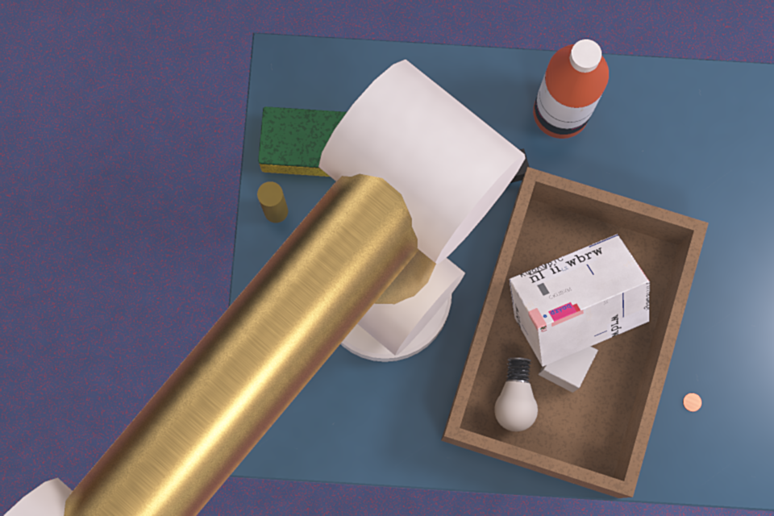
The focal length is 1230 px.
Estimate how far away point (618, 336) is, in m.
1.35
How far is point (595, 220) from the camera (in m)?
1.38
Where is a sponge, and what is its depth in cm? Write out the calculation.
Position in the image: (295, 139)
Edge pixels: (300, 174), (304, 109)
Size in the image = sqrt((304 - 300)^2 + (174 - 109)^2) = 65 px
Physical size: about 7.2 cm
Distance = focal length * physical size / size in the image = 1230 * 7.2 / 65 = 136.2 cm
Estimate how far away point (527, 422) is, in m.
1.30
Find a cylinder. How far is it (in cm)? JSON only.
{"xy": [272, 201], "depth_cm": 131.1}
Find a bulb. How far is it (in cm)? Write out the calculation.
Position in the image: (517, 397)
Edge pixels: (516, 357), (516, 430)
Size in the image = 430 - 357 = 73 px
Physical size: about 7.8 cm
Distance = focal length * physical size / size in the image = 1230 * 7.8 / 73 = 131.4 cm
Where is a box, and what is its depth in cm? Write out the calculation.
Position in the image: (580, 299)
Edge pixels: (519, 325), (643, 272)
Size in the image = sqrt((643 - 519)^2 + (325 - 272)^2) = 135 px
Physical size: about 14.0 cm
Distance = focal length * physical size / size in the image = 1230 * 14.0 / 135 = 127.6 cm
